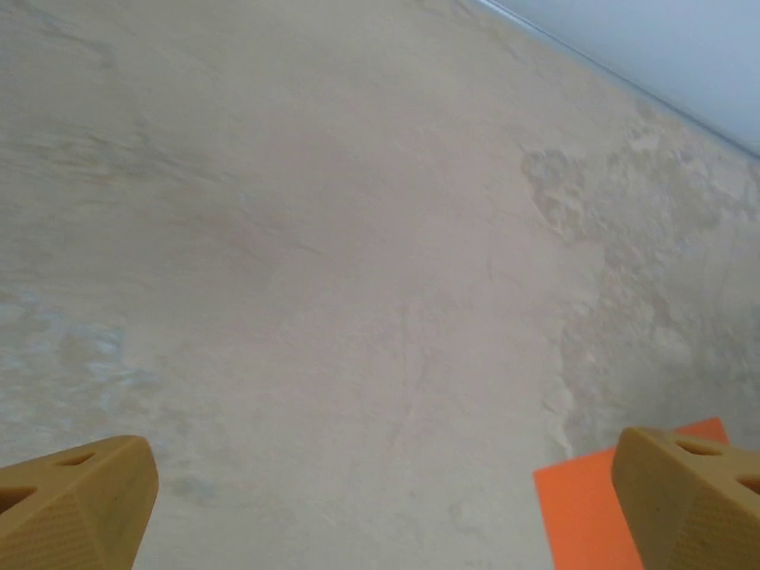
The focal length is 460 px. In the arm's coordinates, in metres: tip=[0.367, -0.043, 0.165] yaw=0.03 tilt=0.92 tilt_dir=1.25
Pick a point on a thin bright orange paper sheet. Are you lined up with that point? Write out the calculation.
Thin bright orange paper sheet: at (584, 521)
Spot straight below the gripper: (248, 459)
Error right in the image: about 0.203 m
Error up in the image: about -0.033 m
Image right, in the arm's axes = (cos(yaw), sin(yaw)) = (cos(0.03), sin(0.03)) = (1.000, 0.030)
Image up, in the arm's axes = (-sin(yaw), cos(yaw)) = (-0.030, 1.000)
Move = error right * image right + error up * image up = 0.203 * (1.000, 0.030) + (-0.033) * (-0.030, 1.000) = (0.204, -0.027) m
Goal = tip + move = (0.367, -0.043) + (0.204, -0.027) = (0.571, -0.070) m
Distance to move = sqrt(0.204^2 + (-0.027)^2) = 0.206 m
Lined up (within 0.02 m)? 0.206 >= 0.02, so no
